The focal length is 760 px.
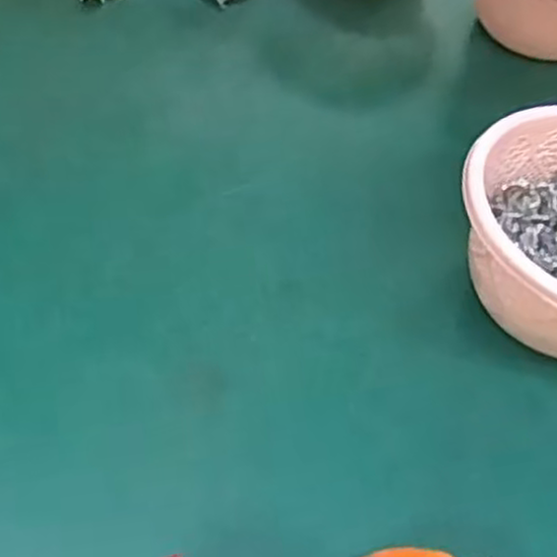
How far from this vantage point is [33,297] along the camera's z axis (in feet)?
1.444

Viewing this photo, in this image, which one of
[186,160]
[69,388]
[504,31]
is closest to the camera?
[69,388]

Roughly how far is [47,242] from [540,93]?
1.262ft

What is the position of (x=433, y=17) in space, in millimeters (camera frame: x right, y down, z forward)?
(133, -224, 636)

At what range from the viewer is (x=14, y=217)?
0.472m

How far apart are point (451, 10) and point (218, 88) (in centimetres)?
23.1

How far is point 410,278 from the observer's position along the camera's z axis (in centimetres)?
47.1

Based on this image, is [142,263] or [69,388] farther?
[142,263]

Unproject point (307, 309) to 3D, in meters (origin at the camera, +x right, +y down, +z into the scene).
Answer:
(0.017, 0.018, 0.452)

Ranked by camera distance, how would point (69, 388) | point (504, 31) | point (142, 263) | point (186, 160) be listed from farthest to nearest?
1. point (504, 31)
2. point (186, 160)
3. point (142, 263)
4. point (69, 388)

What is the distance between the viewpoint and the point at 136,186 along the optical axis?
1.645 feet

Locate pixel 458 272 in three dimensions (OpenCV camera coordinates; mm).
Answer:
(110, -4, 470)

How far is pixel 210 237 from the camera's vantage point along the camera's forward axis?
0.482 metres

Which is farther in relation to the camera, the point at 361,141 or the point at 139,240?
the point at 361,141

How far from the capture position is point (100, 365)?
0.420 meters

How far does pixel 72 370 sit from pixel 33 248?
0.295 feet

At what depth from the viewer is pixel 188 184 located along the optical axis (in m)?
0.507

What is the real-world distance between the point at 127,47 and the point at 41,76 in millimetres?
71

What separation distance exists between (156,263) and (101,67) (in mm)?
193

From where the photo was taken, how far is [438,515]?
1.310ft

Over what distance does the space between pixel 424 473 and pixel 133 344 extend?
6.72 inches

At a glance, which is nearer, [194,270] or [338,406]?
[338,406]

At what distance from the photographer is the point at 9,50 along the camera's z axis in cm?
56.5
